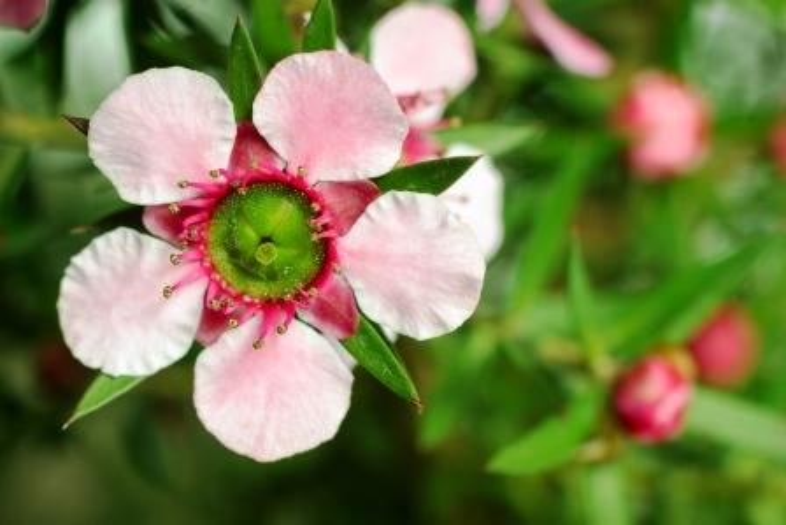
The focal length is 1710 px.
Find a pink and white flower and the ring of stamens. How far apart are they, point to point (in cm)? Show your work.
Pink and white flower: at (262, 244), depth ~ 7.7 cm
Ring of stamens: at (255, 244), depth ~ 7.7 cm
Gap across the image ~ 0.0 cm
Depth gap = 7.7 - 7.7 = 0.0 cm
Distance = sqrt(gap across the image**2 + depth gap**2) = sqrt(0.0**2 + 0.0**2) = 0.0 cm
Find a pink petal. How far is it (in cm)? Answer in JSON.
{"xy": [272, 392], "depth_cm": 7.4}
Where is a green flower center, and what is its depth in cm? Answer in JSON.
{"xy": [265, 241], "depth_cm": 7.8}
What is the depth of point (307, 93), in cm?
7.2
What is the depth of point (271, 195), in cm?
7.8
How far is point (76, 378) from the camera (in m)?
0.113
